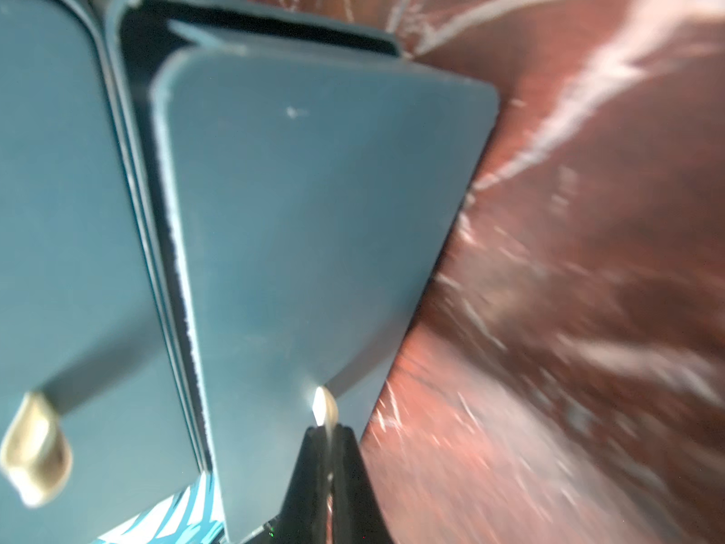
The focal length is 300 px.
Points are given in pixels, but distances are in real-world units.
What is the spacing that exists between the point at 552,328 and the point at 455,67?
67 millimetres

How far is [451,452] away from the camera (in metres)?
0.118

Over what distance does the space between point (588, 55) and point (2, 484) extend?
0.185 meters

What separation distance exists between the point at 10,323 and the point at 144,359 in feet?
0.111

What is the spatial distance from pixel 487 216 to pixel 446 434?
7.6 cm

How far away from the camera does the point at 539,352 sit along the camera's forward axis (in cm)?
8.4

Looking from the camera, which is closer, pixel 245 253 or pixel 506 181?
pixel 245 253

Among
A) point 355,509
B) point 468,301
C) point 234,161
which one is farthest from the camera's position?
point 468,301

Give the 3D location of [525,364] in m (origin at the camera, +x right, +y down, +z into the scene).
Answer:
(0.043, 0.023, 0.088)

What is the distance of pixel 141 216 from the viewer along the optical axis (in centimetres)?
6.7

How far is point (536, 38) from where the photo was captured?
0.069 metres

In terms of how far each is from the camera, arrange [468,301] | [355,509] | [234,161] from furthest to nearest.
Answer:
[468,301] → [355,509] → [234,161]

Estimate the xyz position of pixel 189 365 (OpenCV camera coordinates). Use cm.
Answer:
(-6.1, 3.1, 10.2)

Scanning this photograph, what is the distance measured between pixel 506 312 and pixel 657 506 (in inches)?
1.78

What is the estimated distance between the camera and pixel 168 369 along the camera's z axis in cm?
9.7

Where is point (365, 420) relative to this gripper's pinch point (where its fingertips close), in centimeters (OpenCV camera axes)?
(1.2, 1.5, 5.0)

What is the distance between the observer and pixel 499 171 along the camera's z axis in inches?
3.22

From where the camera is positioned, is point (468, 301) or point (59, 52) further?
point (468, 301)

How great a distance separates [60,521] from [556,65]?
0.677 feet

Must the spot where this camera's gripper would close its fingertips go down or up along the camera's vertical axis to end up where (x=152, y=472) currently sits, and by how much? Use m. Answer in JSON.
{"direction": "down", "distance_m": 0.031}

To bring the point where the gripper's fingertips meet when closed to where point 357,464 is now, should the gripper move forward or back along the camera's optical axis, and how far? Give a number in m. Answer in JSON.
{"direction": "back", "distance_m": 0.018}

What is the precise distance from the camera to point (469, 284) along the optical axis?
0.096 metres

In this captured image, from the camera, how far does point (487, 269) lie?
0.090 meters

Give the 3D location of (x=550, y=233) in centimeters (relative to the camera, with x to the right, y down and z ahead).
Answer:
(4.3, -0.8, 7.6)

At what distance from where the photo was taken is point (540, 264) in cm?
7.9

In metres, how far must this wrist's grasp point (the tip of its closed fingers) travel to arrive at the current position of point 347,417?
0.032

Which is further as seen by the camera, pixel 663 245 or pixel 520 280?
pixel 520 280
